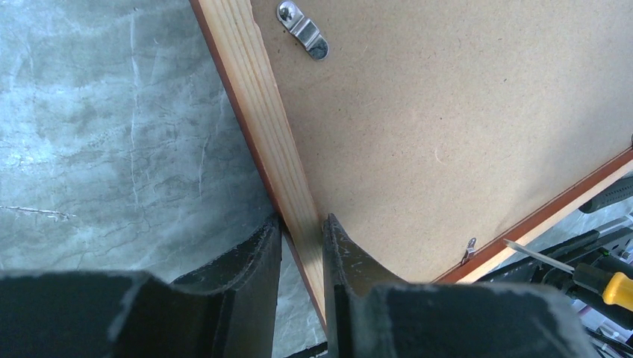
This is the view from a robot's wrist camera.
> Measure the gap from the fingertips to the small metal clip located at <299, 25>. Round it.
Roughly 0.08 meters.
> sideways move needed to align with the screwdriver? Round it.
0.17 meters to the right.
